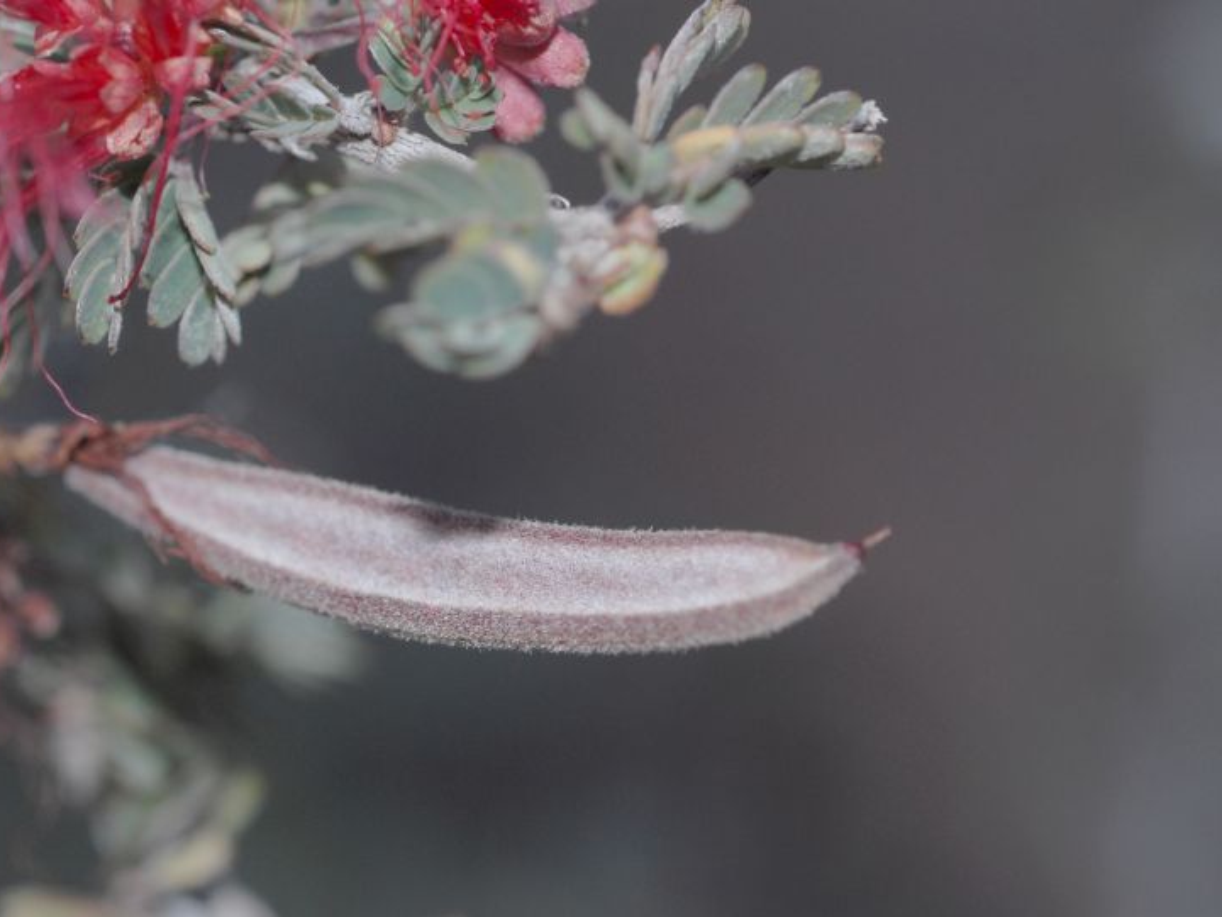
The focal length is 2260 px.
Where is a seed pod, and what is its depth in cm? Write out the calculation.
Position in the image: (466, 561)
Opposite edges: (66, 480), (839, 589)
Apparent size = sqrt((839 - 66)**2 + (589 - 480)**2) = 781 px
Real size ~ 4.4 cm
Distance from the camera = focal length * real size / apparent size = 2260 * 4.4 / 781 = 12.7 cm
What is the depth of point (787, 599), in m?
0.12
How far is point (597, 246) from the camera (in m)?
0.12
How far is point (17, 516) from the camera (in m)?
0.18
